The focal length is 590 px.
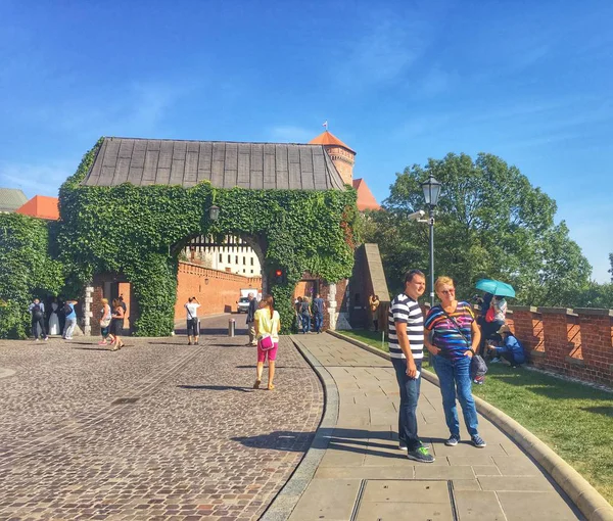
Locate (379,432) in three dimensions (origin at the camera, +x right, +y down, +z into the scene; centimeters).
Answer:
(79, 187, 643)

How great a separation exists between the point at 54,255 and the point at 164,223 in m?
4.71

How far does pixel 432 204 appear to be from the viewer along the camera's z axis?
12367mm

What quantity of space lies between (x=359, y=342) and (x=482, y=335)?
21.3 feet

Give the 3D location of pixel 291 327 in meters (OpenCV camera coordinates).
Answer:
(-0.61, 2.77, 24.47)

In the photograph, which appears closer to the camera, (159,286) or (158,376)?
(158,376)

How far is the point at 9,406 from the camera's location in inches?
338

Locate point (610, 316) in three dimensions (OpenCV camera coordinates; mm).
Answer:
(4750, 870, 9242)

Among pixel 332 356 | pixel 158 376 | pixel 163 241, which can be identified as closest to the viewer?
pixel 158 376

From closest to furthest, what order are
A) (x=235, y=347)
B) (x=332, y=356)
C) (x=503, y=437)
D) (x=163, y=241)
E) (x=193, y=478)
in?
1. (x=193, y=478)
2. (x=503, y=437)
3. (x=332, y=356)
4. (x=235, y=347)
5. (x=163, y=241)

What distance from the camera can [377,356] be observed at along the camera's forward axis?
14.7 metres

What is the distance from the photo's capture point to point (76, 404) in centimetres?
872

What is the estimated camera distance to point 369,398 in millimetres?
8547

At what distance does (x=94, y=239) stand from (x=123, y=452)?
1891cm

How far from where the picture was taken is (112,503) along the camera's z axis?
4.46m

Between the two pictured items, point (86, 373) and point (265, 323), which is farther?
point (86, 373)

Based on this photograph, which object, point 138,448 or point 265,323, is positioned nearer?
point 138,448

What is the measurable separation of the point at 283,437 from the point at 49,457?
2359 mm

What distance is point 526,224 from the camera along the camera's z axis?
1796 inches

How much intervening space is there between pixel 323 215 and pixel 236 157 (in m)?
5.30

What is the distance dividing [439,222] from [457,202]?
2323 millimetres

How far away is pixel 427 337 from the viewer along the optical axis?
5.94m

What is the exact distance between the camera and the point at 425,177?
46406 millimetres
